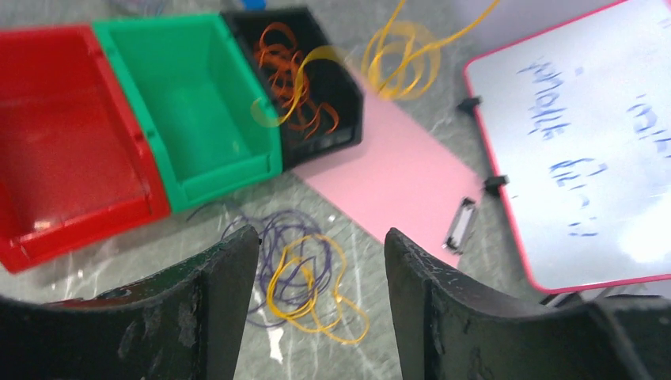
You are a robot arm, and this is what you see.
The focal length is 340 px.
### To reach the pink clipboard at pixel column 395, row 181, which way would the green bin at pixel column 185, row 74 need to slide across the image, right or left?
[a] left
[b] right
[b]

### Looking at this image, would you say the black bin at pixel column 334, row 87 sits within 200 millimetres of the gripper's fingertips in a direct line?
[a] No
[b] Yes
[a]

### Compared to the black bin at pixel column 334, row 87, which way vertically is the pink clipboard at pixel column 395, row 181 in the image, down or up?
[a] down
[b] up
[a]

